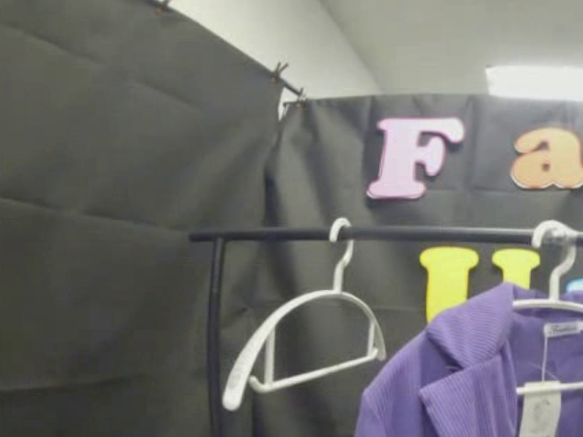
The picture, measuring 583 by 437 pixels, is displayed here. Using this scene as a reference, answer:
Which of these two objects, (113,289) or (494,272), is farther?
(494,272)

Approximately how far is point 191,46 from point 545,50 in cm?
252.7

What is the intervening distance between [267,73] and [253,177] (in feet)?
1.592

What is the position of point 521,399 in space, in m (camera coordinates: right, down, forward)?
(0.216, 0.202, 0.349)

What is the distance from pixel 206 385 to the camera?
108.7 centimetres

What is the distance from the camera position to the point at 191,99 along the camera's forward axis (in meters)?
1.269

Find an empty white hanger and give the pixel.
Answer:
[299,333]

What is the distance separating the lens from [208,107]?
1.324m

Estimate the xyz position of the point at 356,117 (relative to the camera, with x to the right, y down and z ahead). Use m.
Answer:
(0.199, -0.396, 1.489)

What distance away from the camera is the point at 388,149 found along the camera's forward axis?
1.383 metres

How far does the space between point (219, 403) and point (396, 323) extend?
694 millimetres

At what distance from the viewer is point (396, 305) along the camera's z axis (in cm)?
117.4

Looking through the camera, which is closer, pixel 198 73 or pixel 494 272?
pixel 494 272

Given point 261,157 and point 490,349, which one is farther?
point 261,157

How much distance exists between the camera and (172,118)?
1.208 m

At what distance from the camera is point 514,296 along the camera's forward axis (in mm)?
384

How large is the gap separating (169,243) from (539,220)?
3.369 feet

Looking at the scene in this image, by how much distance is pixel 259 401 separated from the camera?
45.87 inches
